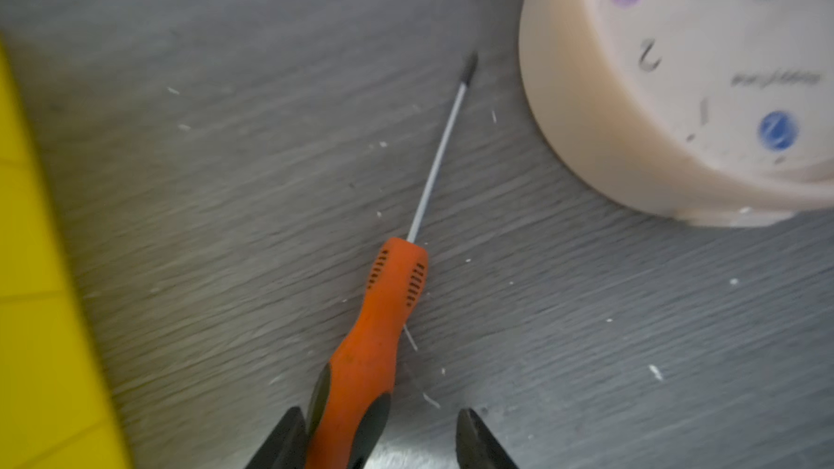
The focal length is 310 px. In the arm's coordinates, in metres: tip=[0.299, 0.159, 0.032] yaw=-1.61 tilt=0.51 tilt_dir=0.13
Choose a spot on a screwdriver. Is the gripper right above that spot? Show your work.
Screwdriver: pixel (379, 330)
Going straight down, the gripper lands at: (381, 421)
Gap right in the image ≈ -0.001 m
Gap up in the image ≈ 0.025 m
Image right, in the arm's axes = (cos(yaw), sin(yaw)) = (cos(-1.61), sin(-1.61)) = (-0.039, -0.999)
Image up, in the arm's axes = (-sin(yaw), cos(yaw)) = (0.999, -0.039)
Move = gap right × image right + gap up × image up = -0.001 × (-0.039, -0.999) + 0.025 × (0.999, -0.039) = (0.025, 0.000) m
Target = tip + move = (0.299, 0.159) + (0.025, 0.000) = (0.324, 0.159) m
Distance to move = √(0.025² + 0.000²) = 0.025 m
Lined up (within 0.02 m)? 0.025 ≥ 0.02, so no
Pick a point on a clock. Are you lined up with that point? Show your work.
Clock: pixel (632, 146)
Going straight down, the gripper lands at: (381, 421)
Gap right in the image ≈ 0.069 m
Gap up in the image ≈ 0.074 m
Image right, in the arm's axes = (cos(yaw), sin(yaw)) = (cos(-1.61), sin(-1.61)) = (-0.039, -0.999)
Image up, in the arm's axes = (-sin(yaw), cos(yaw)) = (0.999, -0.039)
Move = gap right × image right + gap up × image up = 0.069 × (-0.039, -0.999) + 0.074 × (0.999, -0.039) = (0.071, -0.072) m
Target = tip + move = (0.299, 0.159) + (0.071, -0.072) = (0.370, 0.087) m
Distance to move = √(0.071² + (-0.072)²) = 0.101 m
Lined up (within 0.02 m)? 0.101 ≥ 0.02, so no
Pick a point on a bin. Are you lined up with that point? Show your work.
Bin: pixel (11, 252)
Going straight down, the gripper lands at: (381, 421)
Gap right in the image ≈ -0.121 m
Gap up in the image ≈ 0.047 m
Image right, in the arm's axes = (cos(yaw), sin(yaw)) = (cos(-1.61), sin(-1.61)) = (-0.039, -0.999)
Image up, in the arm's axes = (-sin(yaw), cos(yaw)) = (0.999, -0.039)
Move = gap right × image right + gap up × image up = -0.121 × (-0.039, -0.999) + 0.047 × (0.999, -0.039) = (0.052, 0.119) m
Target = tip + move = (0.299, 0.159) + (0.052, 0.119) = (0.351, 0.278) m
Distance to move = √(0.052² + 0.119²) = 0.130 m
Lined up (within 0.02 m)? 0.130 ≥ 0.02, so no
